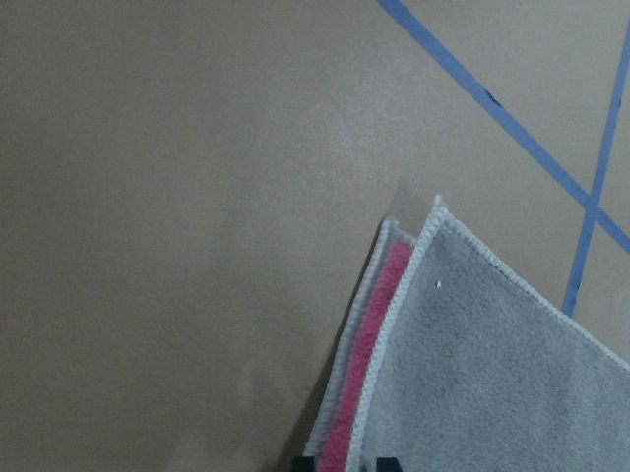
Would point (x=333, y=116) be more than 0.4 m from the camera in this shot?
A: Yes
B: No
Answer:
B
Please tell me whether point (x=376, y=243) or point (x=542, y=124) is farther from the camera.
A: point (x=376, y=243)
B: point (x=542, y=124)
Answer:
B
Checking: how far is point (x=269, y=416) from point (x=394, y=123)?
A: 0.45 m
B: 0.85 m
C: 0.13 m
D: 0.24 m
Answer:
C
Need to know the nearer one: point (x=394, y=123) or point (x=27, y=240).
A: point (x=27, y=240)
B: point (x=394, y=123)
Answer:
A
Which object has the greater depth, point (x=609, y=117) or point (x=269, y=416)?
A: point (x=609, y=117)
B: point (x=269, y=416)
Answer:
A
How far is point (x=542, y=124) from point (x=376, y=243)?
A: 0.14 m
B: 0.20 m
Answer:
A
